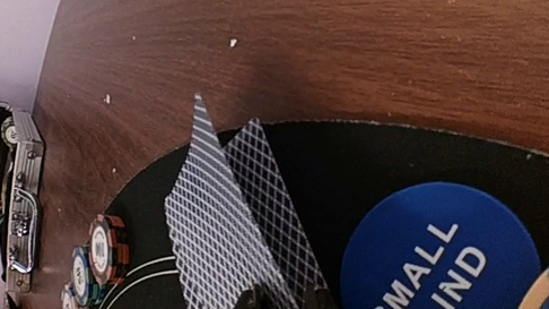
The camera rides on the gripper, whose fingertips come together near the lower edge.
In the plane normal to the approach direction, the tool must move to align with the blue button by 3.3cm right and 2.6cm up.
